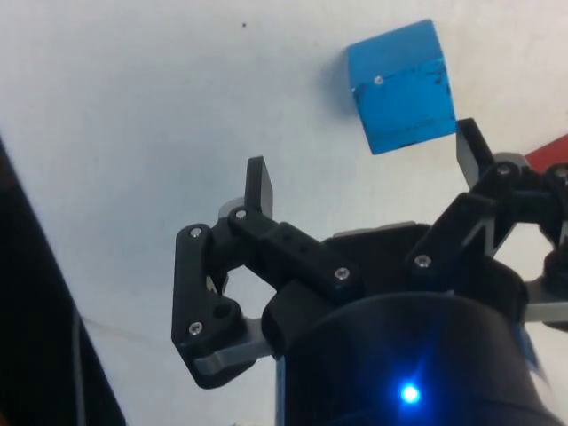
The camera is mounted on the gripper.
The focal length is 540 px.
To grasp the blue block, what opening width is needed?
4.9 cm.

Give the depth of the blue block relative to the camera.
28.9 cm.

